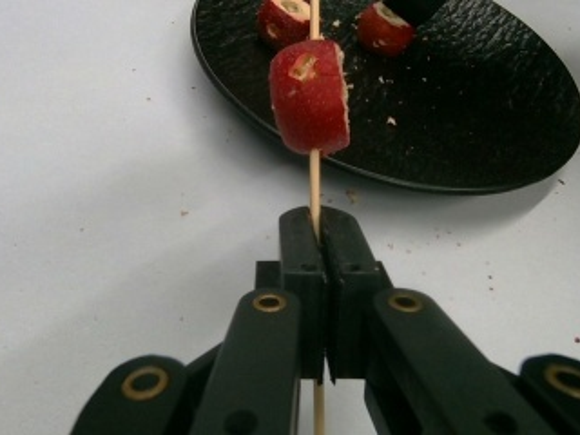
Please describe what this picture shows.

A black gripper holds a thin wooden skewer with a red piece threaded on it, in front of a black plate holding more red pieces on a white surface scattered with crumbs.

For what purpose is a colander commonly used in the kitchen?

Draining water from food.

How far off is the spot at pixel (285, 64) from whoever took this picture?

3 inches

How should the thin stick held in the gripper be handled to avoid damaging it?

Grip gently and avoid bending.

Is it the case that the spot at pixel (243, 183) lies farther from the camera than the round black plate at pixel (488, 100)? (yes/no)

no

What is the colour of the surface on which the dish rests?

The surface is white.

